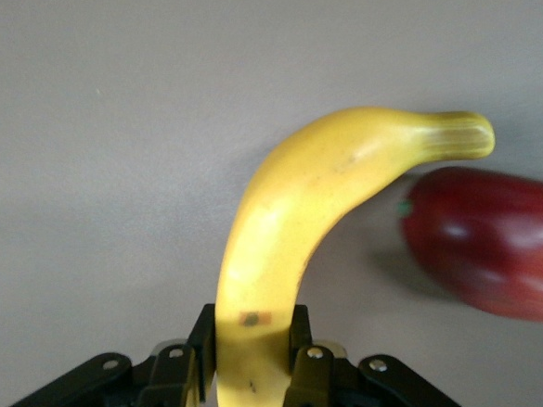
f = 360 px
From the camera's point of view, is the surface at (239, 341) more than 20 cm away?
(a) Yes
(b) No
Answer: b
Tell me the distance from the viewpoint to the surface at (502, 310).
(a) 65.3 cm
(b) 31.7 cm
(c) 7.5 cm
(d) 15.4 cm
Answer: d
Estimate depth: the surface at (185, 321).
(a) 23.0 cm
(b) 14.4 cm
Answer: a
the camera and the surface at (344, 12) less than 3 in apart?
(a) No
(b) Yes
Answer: a
